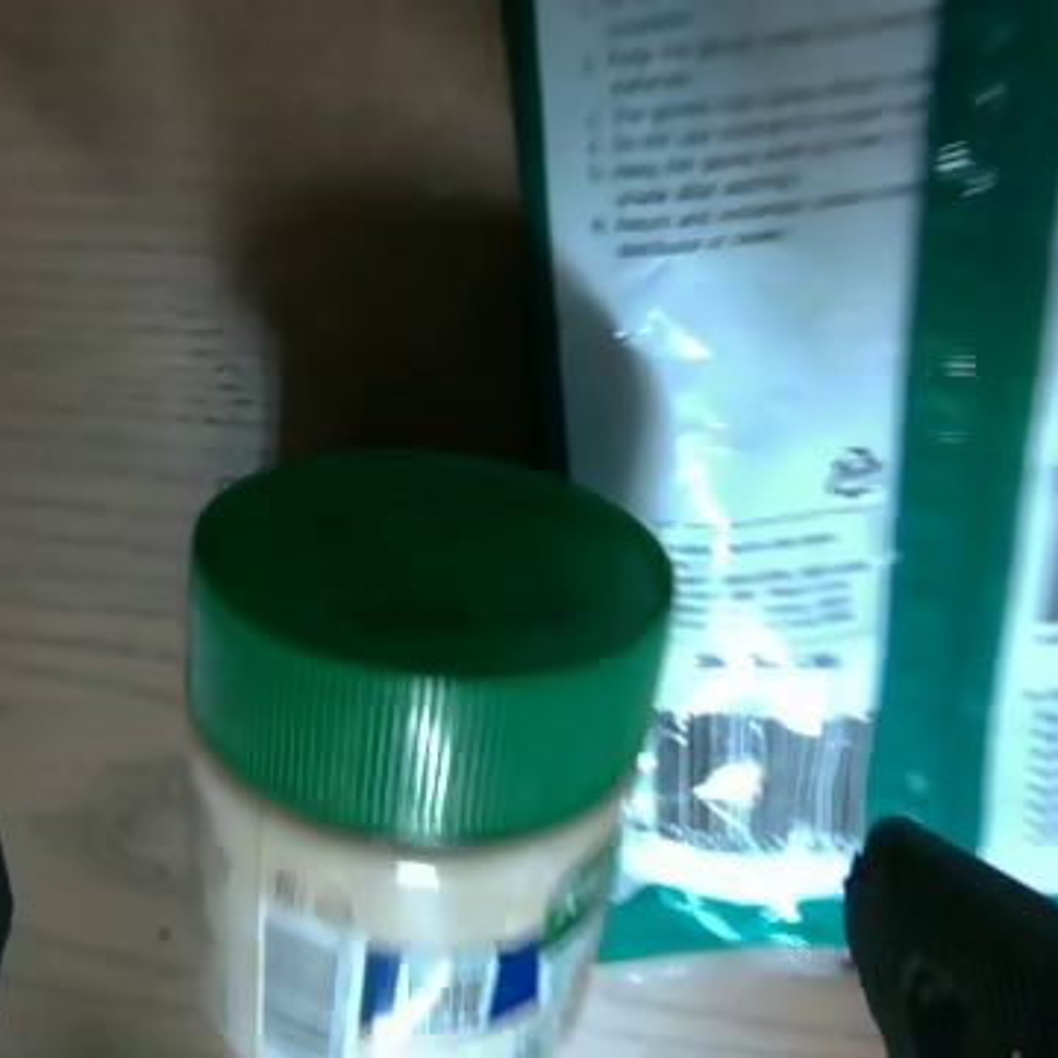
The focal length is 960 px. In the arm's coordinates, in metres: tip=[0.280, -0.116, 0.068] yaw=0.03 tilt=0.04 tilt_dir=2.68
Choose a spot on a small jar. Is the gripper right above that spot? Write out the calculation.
Small jar: pixel (409, 794)
Going straight down, the gripper lands at: (415, 776)
Offset right in the image ≈ 0.000 m
Offset up in the image ≈ -0.002 m
Image right, in the arm's axes = (cos(yaw), sin(yaw)) = (cos(0.03), sin(0.03)) = (1.000, 0.030)
Image up, in the arm's axes = (-sin(yaw), cos(yaw)) = (-0.030, 1.000)
Move = offset right × image right + offset up × image up = 0.000 × (1.000, 0.030) + (-0.002) × (-0.030, 1.000) = (0.000, -0.002) m
New position = tip + move = (0.280, -0.116) + (0.000, -0.002) = (0.280, -0.118) m
Distance to move = √(0.000² + (-0.002)²) = 0.002 m
Lined up (within 0.02 m)? 0.002 < 0.02, so yes
